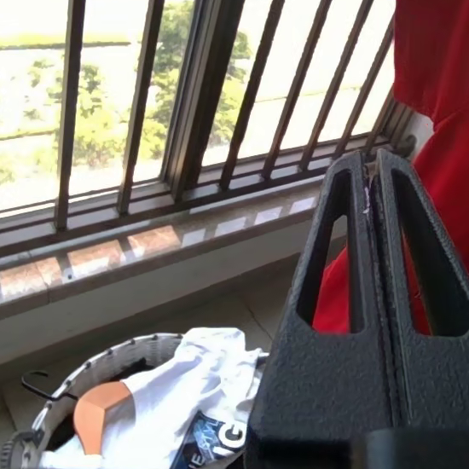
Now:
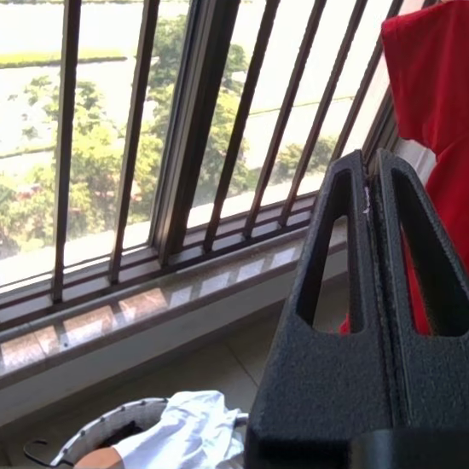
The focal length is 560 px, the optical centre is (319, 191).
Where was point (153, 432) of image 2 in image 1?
[167, 368]
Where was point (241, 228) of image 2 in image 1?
[259, 170]
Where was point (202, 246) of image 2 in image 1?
[218, 184]
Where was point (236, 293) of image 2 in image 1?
[254, 238]
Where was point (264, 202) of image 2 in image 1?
[284, 147]
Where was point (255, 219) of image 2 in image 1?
[274, 162]
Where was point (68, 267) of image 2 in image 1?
[74, 196]
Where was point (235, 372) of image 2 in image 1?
[248, 323]
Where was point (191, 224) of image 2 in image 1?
[206, 160]
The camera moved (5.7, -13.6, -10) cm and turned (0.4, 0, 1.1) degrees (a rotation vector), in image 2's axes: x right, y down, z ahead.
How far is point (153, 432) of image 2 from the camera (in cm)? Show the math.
Same point in image 1: (167, 368)
Lens distortion: small
With the camera's turn undone = (167, 368) rotated by (-0.4, 0, -1.1) degrees = (170, 375)
Parallax in y = 375 - 432 = -57 px
Pixels from centre = 375 - 191 = 184 px
Depth = (focal length * move down - pixels from centre * move ahead) / parallax = (560 * (-13.6) - 184 * (-10)) / (-57) = (-7616 - (-1840)) / (-57) = -5776 / (-57) = 101.3 cm
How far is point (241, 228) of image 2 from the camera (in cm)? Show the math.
Same point in image 1: (259, 170)
Lens distortion: small
With the camera's turn undone = (259, 170) rotated by (-0.4, 0, -1.1) degrees = (259, 175)
Parallax in y = 175 - 228 = -53 px
Pixels from centre = 175 - 191 = -16 px
Depth = (focal length * move down - pixels from centre * move ahead) / parallax = (560 * (-13.6) - (-16) * (-10)) / (-53) = (-7616 - 160) / (-53) = -7776 / (-53) = 146.7 cm
